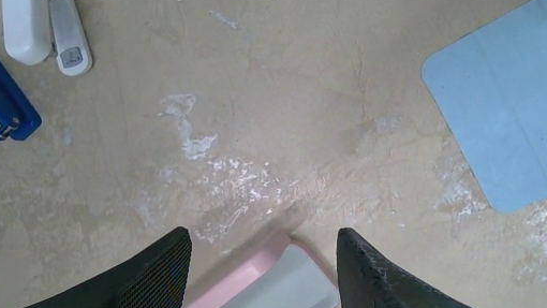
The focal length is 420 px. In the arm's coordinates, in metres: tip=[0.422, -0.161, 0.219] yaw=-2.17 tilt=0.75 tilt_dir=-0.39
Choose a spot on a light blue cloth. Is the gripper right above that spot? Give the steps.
Light blue cloth: at (528, 89)
Going straight down, the gripper lands at: (319, 175)
Gap right in the picture ≈ 0.155 m
Gap up in the picture ≈ 0.067 m
Picture right, in the arm's axes = (cos(yaw), sin(yaw)) = (cos(-2.17), sin(-2.17)) = (-0.564, -0.826)
Picture up, in the arm's axes = (-sin(yaw), cos(yaw)) = (0.826, -0.564)
Move = gap right * picture right + gap up * picture up = 0.155 * (-0.564, -0.826) + 0.067 * (0.826, -0.564) = (-0.032, -0.166) m
New position = tip + move = (0.422, -0.161) + (-0.032, -0.166) = (0.390, -0.327) m
Length of the move = sqrt((-0.032)^2 + (-0.166)^2) = 0.169 m
Lined up (within 0.02 m)? 0.169 >= 0.02, so no
